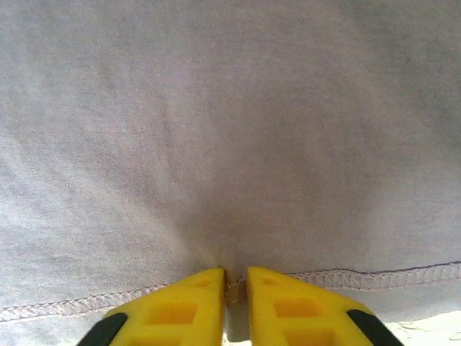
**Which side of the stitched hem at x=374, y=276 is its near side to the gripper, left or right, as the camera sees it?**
Left.

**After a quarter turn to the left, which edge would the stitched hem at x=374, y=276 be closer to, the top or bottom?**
Top.

